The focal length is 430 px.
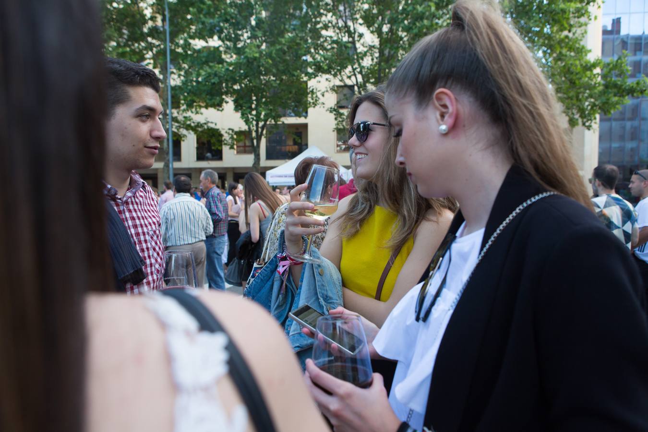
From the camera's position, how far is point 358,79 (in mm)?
19953

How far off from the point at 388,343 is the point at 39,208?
1.33 m

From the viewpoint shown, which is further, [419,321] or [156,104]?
[156,104]

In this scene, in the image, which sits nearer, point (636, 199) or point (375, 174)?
point (375, 174)

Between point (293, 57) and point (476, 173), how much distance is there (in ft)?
55.8

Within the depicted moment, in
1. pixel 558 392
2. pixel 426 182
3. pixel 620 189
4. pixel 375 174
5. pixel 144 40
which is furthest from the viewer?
pixel 144 40

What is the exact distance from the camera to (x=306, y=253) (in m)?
2.37

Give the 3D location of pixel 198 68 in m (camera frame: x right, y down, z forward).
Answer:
(-5.04, -5.89, 17.27)

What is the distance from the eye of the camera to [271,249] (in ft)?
10.9

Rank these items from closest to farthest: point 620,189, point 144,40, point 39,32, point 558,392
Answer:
point 39,32, point 558,392, point 620,189, point 144,40

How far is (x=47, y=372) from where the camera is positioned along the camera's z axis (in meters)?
0.55

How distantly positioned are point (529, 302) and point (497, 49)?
2.47ft

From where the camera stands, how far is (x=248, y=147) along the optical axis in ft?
111

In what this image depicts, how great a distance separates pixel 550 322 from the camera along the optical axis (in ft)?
3.48

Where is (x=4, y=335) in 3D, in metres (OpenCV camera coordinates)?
(-0.39, 0.15, 0.53)

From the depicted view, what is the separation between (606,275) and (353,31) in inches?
676

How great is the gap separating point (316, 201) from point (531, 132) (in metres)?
1.27

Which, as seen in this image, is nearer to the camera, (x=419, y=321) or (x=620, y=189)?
(x=419, y=321)

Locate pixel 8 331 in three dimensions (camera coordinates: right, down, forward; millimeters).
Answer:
(-386, 141, 528)

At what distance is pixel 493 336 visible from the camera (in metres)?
1.15

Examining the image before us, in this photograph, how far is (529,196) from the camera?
1.24 m

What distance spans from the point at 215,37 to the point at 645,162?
35.5 metres

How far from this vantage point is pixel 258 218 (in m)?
6.85
